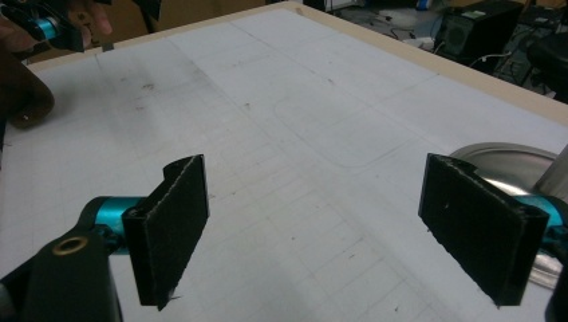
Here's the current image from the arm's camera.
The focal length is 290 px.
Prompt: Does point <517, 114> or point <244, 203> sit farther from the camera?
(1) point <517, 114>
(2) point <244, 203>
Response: 1

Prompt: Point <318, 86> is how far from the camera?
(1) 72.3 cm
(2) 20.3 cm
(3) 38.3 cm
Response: 3

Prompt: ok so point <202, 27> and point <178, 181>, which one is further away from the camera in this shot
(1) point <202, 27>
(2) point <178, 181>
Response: 1

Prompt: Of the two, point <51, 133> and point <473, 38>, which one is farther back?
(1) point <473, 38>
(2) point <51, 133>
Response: 1

